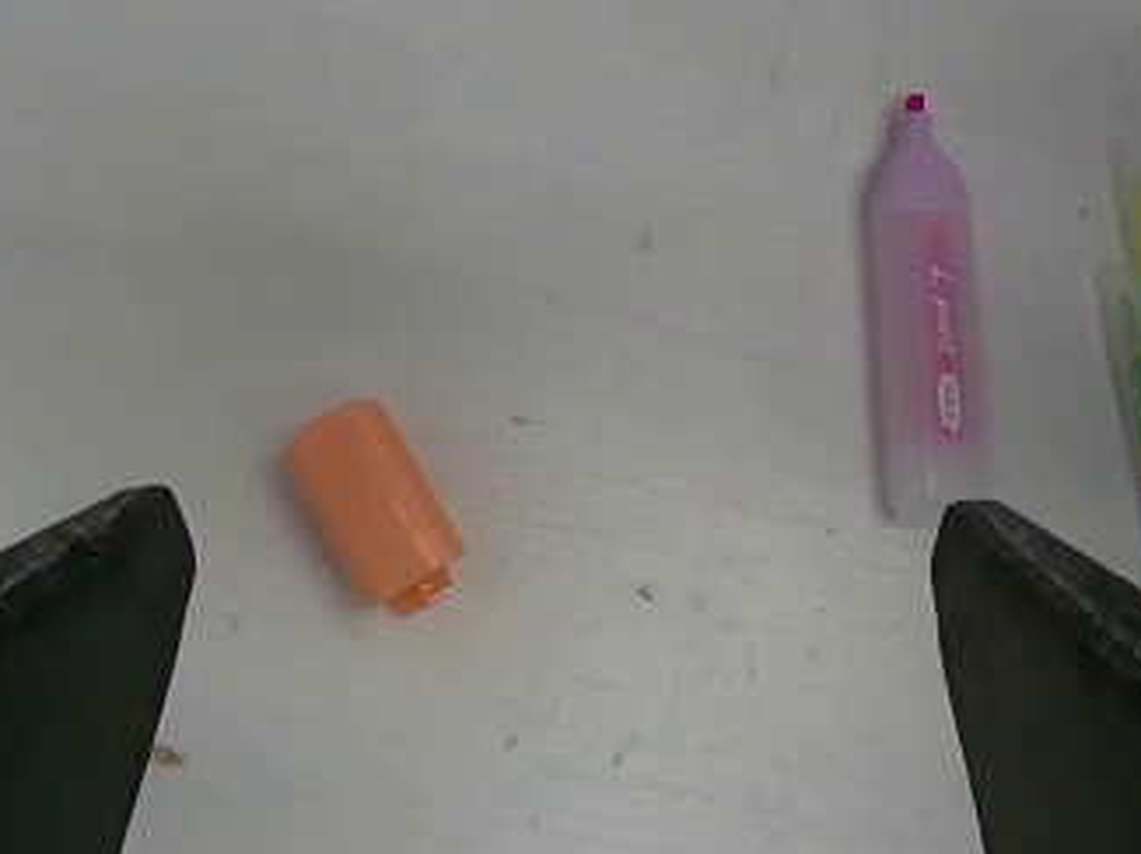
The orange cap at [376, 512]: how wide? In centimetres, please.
Roughly 2.5 centimetres.
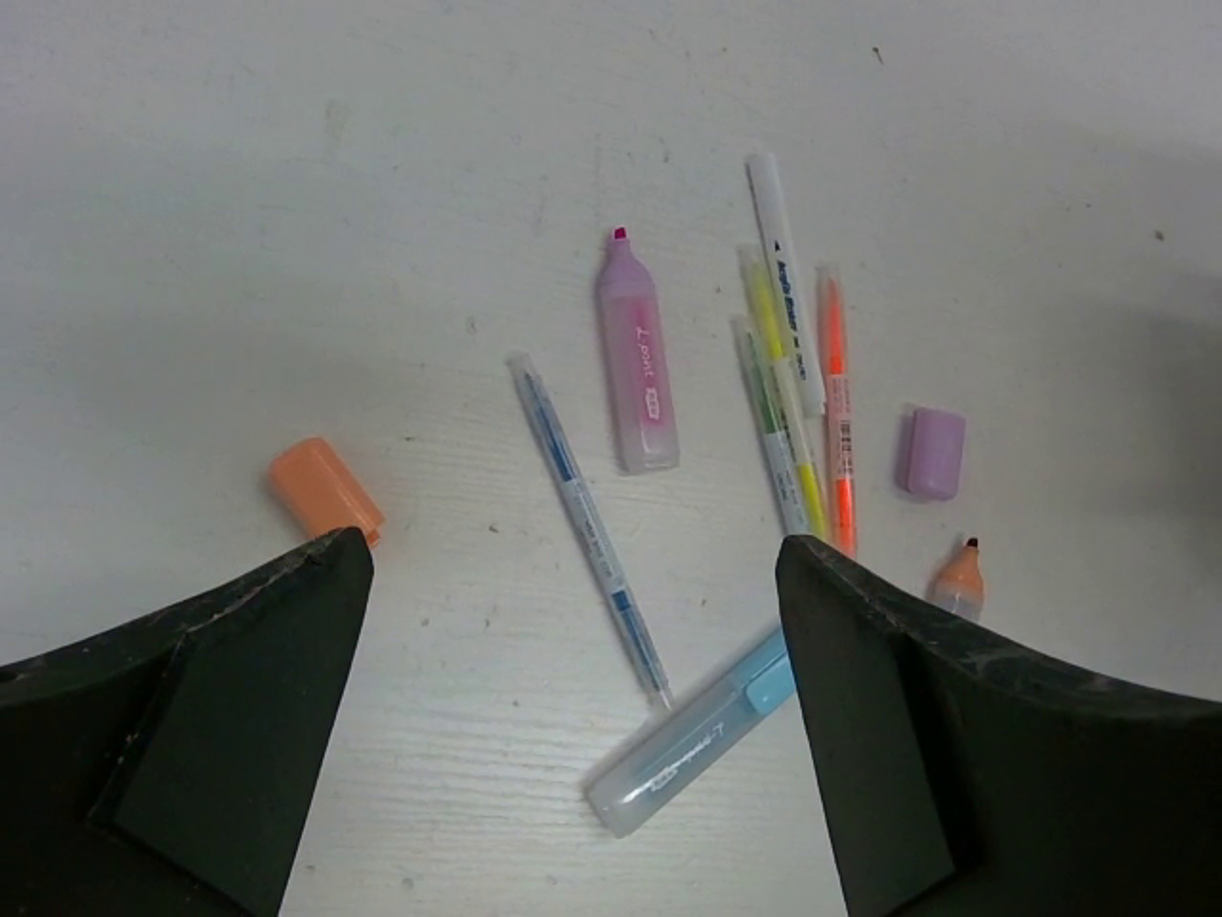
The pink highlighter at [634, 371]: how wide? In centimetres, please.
Roughly 2.5 centimetres.
